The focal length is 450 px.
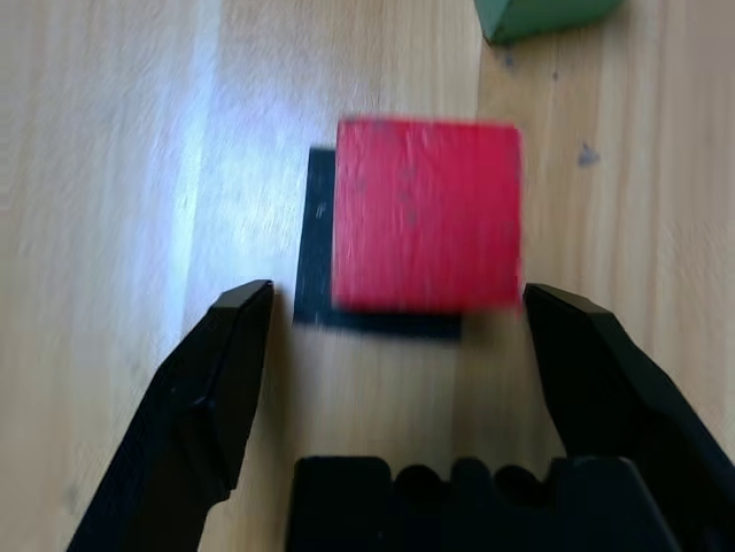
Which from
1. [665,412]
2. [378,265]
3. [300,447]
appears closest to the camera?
[665,412]

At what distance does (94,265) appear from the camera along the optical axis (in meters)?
0.129

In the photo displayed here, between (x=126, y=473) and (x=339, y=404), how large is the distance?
7.1 centimetres

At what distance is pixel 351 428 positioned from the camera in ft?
0.426

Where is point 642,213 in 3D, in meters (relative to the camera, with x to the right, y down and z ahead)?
(0.084, -0.019, 0.135)

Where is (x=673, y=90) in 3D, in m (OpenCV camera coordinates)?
(0.095, -0.057, 0.137)

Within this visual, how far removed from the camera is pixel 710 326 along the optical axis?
0.435 ft

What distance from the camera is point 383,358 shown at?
13.2 centimetres

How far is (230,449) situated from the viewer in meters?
0.089

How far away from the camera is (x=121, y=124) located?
0.133m

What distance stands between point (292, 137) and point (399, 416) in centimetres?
8.9

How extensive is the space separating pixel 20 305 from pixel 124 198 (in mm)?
42

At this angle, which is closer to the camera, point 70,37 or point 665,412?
point 665,412

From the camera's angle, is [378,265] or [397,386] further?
[397,386]

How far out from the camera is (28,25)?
0.442 ft

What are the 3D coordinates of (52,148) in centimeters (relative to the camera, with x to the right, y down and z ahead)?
(-9.1, -3.7, 13.2)

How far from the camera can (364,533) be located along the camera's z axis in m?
0.056

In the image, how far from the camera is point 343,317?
0.133m

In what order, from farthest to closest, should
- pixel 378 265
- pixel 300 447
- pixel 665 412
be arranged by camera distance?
pixel 300 447 → pixel 378 265 → pixel 665 412

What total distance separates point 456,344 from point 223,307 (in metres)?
0.068

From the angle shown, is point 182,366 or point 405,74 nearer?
point 182,366

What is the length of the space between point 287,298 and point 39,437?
78 mm

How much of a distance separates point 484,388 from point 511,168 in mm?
64
